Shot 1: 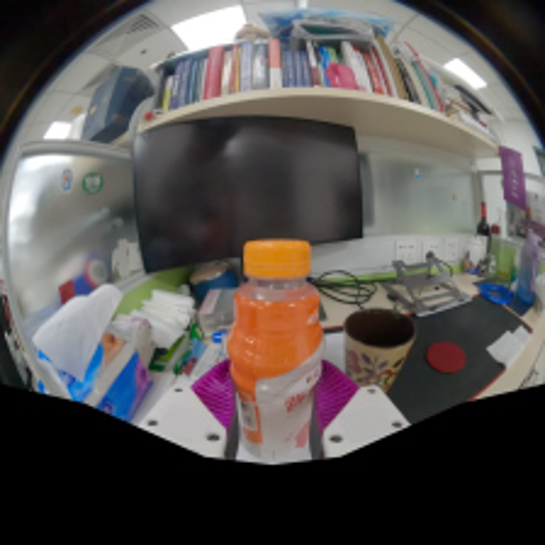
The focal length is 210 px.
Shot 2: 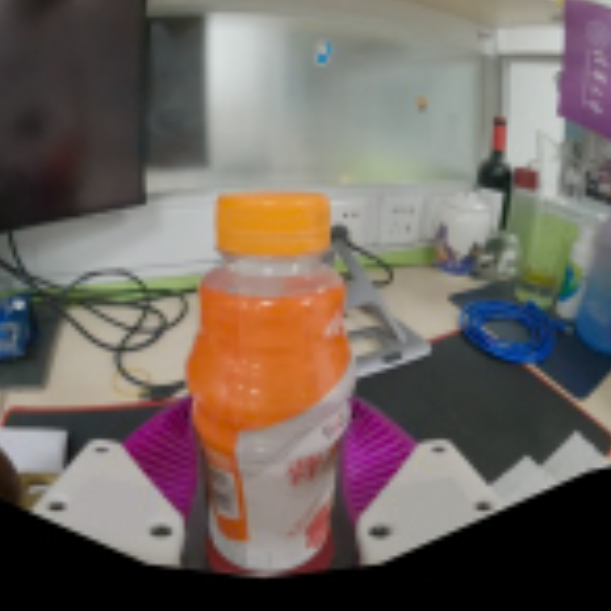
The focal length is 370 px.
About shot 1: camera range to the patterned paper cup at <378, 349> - 0.178m
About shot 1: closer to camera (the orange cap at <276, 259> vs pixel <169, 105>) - the orange cap at <276, 259>
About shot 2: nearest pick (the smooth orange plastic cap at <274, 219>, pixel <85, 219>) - the smooth orange plastic cap at <274, 219>
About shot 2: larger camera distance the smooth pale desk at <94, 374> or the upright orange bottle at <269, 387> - the smooth pale desk
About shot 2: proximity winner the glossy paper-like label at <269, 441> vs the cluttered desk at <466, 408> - the glossy paper-like label
